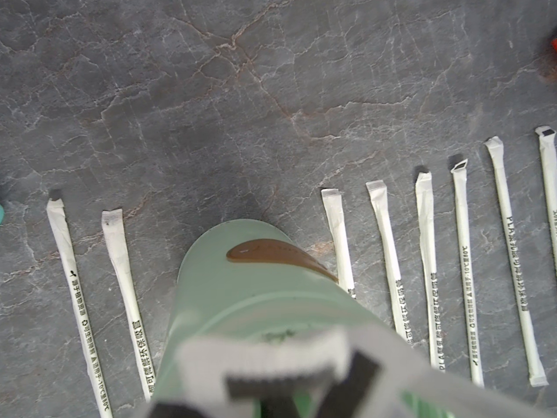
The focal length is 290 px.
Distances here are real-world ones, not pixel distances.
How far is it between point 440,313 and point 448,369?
57 mm

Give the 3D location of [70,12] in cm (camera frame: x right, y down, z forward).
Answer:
(-14.2, -12.5, 18.6)

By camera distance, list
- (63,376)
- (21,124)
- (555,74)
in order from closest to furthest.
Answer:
(21,124) → (63,376) → (555,74)

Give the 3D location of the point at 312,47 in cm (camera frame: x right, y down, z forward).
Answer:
(2.4, -11.5, 23.1)

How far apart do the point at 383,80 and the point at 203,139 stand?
149 mm

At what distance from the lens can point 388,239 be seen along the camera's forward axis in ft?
0.859

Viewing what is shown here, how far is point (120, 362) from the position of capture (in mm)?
224

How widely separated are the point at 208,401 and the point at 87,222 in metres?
0.187

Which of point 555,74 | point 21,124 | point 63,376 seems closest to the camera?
point 21,124

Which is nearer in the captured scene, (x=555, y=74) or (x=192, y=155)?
(x=192, y=155)

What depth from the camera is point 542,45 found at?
0.279 meters

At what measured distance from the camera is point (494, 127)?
27.9 cm

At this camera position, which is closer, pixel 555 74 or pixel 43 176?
pixel 43 176

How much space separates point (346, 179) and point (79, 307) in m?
0.229

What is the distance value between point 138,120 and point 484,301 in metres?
0.339

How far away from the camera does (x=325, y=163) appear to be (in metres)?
0.246

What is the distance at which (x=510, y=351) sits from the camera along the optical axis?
317mm

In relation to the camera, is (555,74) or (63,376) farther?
(555,74)

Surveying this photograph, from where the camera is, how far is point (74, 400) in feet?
0.714

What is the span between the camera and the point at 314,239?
9.90 inches

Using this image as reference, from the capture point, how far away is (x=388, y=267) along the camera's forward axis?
0.268 meters

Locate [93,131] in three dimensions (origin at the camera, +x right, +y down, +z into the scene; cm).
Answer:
(-13.3, -5.2, 19.9)

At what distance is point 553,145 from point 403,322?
0.638 ft
